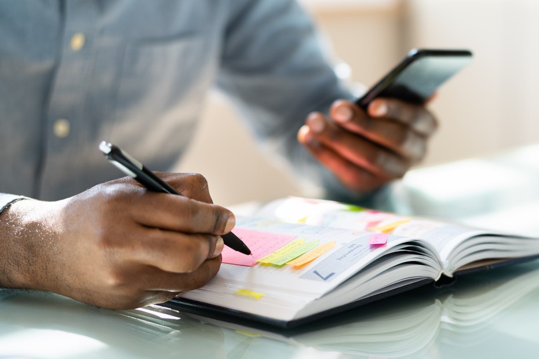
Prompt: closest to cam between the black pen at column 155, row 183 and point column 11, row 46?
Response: The black pen at column 155, row 183

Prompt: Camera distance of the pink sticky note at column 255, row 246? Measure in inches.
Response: Around 26.3 inches

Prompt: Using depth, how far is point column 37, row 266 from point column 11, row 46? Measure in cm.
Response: Around 37.8 centimetres

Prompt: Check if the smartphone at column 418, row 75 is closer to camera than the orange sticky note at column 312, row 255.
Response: No

